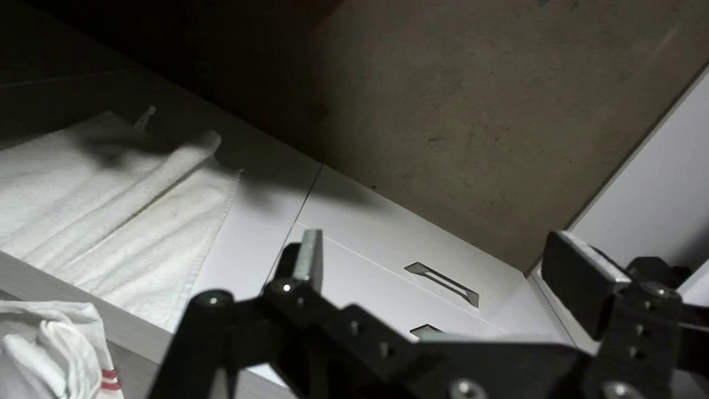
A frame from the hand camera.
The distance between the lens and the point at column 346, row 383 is 9.9 centimeters.
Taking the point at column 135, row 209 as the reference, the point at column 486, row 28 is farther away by 37.5 centimeters.
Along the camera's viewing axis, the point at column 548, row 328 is 91.4 centimeters out.
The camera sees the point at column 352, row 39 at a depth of 104.5 centimeters.
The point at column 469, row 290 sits 89.9 centimeters from the camera.
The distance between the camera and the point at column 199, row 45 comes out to 111.0 centimeters.
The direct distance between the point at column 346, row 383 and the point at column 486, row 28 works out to 104.1 centimeters.
